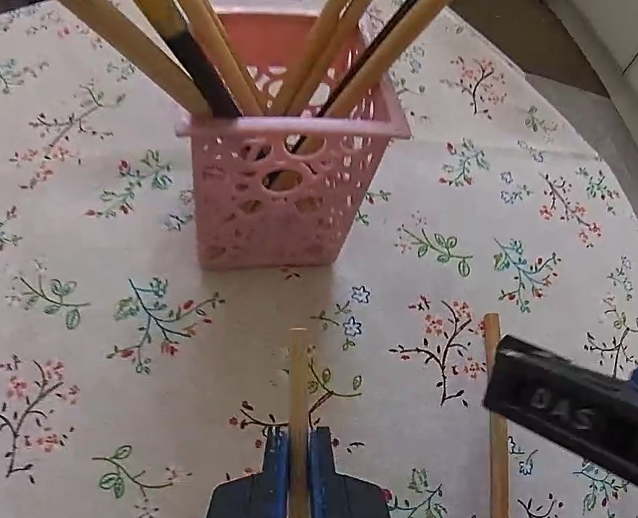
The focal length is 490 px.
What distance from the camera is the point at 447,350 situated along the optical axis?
0.775 ft

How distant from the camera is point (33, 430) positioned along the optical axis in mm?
178

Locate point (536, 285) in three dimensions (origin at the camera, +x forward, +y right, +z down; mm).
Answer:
(269, 128, 13)

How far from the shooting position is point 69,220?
0.232 meters

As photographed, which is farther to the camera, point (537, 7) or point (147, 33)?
point (537, 7)

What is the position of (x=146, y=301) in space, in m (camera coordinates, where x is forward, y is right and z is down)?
(0.219, -0.080, 0.018)

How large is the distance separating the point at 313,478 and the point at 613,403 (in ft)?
0.275

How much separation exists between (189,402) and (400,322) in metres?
0.108

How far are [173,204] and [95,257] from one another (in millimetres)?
50

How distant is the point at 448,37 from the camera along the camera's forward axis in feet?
1.178

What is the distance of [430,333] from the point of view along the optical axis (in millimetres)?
239

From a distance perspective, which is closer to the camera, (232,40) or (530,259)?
(232,40)

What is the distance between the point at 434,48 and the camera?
1.168 feet

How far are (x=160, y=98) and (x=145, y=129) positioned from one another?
0.026 m

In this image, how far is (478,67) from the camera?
1.156ft

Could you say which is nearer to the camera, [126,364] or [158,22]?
[158,22]

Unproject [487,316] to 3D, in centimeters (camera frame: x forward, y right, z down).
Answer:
(24.7, 8.9, 2.9)

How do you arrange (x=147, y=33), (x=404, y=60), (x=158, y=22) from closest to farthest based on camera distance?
(x=158, y=22)
(x=147, y=33)
(x=404, y=60)

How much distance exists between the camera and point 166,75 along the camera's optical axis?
11.6cm

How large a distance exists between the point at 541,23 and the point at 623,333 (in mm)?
1020

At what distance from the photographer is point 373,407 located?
0.704 feet

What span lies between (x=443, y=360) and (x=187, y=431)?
12.6cm

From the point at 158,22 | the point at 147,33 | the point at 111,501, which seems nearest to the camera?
the point at 158,22
